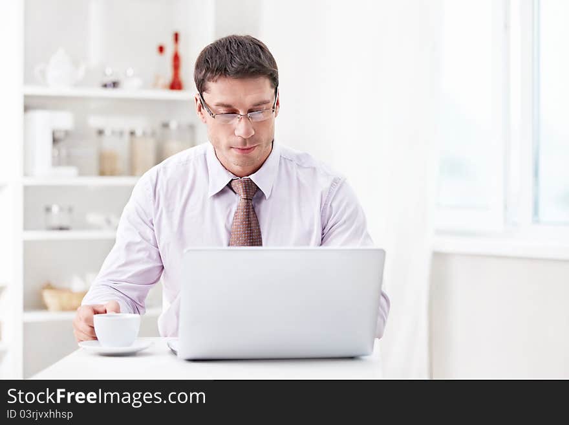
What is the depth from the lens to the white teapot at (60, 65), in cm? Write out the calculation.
Edge pixels: (49, 57), (81, 81)
Real span parallel to the image plane ≈ 16.7 cm
Span in the image = √((81 - 49)² + (81 - 57)²) = 40 px
Focal length ≈ 750 px
Depth = focal length · real span / span in the image = 750 · 16.7 / 40 = 313.1 cm
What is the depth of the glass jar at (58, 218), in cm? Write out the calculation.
Edge pixels: (44, 214), (72, 214)
Real span parallel to the image plane ≈ 11.9 cm
Span in the image = 72 - 44 = 28 px
Depth = focal length · real span / span in the image = 750 · 11.9 / 28 = 318.8 cm
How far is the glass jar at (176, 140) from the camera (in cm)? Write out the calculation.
Edge pixels: (172, 120), (172, 155)
Real span parallel to the image plane ≈ 15.9 cm
Span in the image = 155 - 120 = 35 px
Depth = focal length · real span / span in the image = 750 · 15.9 / 35 = 340.7 cm
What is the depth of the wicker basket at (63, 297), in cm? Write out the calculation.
Edge pixels: (40, 291), (83, 298)
Real span parallel to the image plane ≈ 18.1 cm
Span in the image = √((83 - 40)² + (298 - 291)²) = 44 px
Depth = focal length · real span / span in the image = 750 · 18.1 / 44 = 308.5 cm
